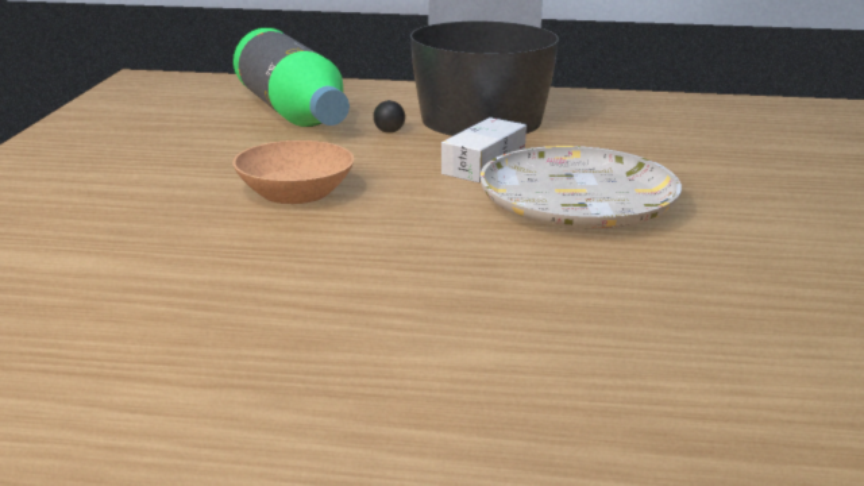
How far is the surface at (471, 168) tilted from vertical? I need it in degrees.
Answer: 0
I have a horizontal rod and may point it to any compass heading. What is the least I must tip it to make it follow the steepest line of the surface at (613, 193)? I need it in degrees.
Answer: 0
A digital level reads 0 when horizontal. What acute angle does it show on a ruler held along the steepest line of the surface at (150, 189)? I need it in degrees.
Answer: 0
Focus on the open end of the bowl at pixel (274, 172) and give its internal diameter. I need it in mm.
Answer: 83
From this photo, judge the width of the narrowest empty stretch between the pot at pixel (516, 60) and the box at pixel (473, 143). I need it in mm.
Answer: 19
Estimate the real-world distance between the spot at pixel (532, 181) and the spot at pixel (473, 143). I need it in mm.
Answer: 53
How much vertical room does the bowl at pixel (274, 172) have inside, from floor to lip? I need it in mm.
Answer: 18
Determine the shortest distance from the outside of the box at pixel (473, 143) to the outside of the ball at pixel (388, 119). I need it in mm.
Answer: 78
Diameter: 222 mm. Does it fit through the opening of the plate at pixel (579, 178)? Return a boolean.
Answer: false
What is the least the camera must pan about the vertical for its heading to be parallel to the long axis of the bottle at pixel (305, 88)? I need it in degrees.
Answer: 27
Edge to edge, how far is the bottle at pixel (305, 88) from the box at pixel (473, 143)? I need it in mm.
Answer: 104
